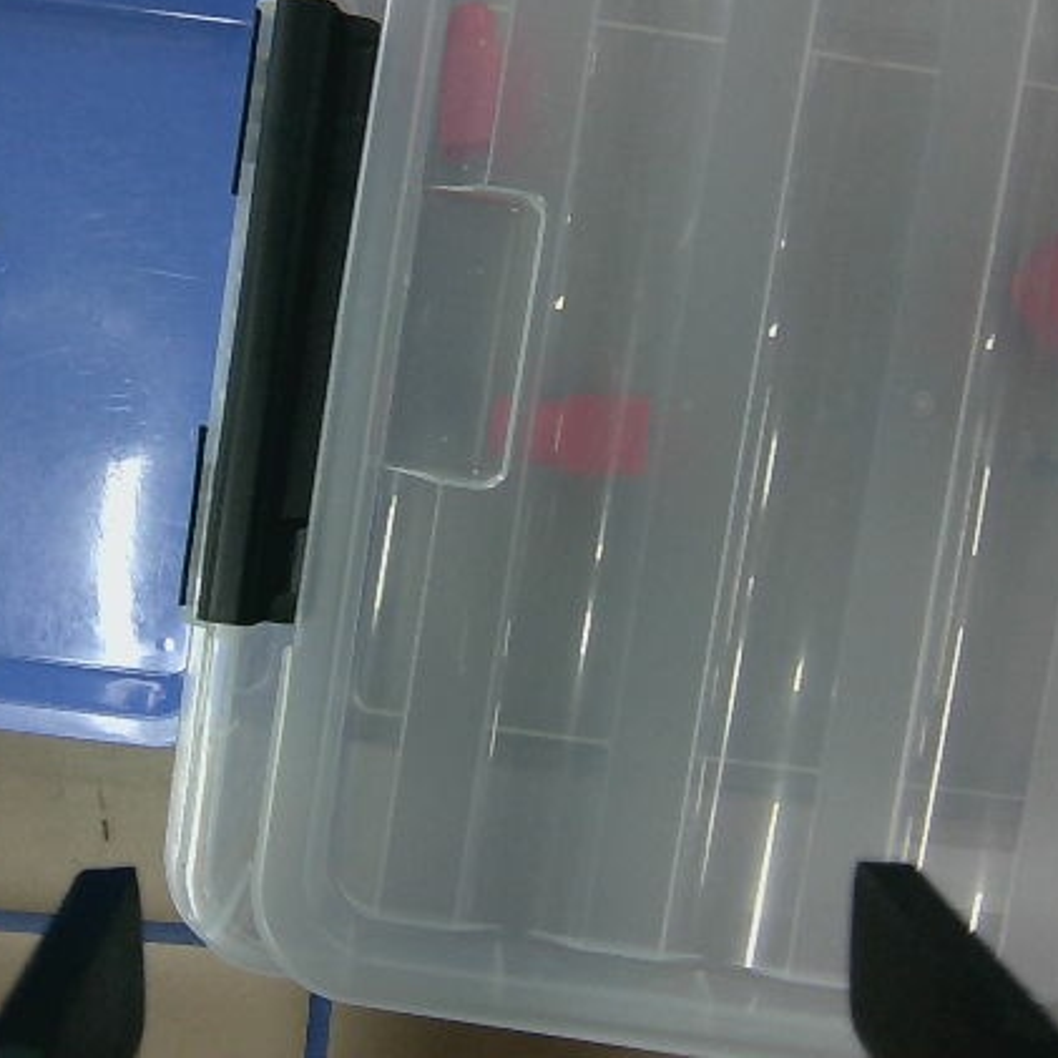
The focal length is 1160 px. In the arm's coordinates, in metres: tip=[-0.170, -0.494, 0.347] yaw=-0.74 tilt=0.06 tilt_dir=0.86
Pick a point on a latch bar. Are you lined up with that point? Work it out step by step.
Latch bar: at (285, 305)
Going straight down, the gripper lands at: (444, 552)
Error right in the picture ≈ -0.049 m
Error up in the picture ≈ 0.094 m
Picture right, in the arm's axes = (cos(yaw), sin(yaw)) = (cos(-0.74), sin(-0.74)) = (0.738, -0.674)
Picture up, in the arm's axes = (-sin(yaw), cos(yaw)) = (0.674, 0.738)
Move = error right × picture right + error up × picture up = -0.049 × (0.738, -0.674) + 0.094 × (0.674, 0.738) = (0.027, 0.102) m
Goal = tip + move = (-0.170, -0.494) + (0.027, 0.102) = (-0.143, -0.392) m
Distance to move = √(0.027² + 0.102²) = 0.106 m
Lined up (within 0.02 m)? 0.106 ≥ 0.02, so no
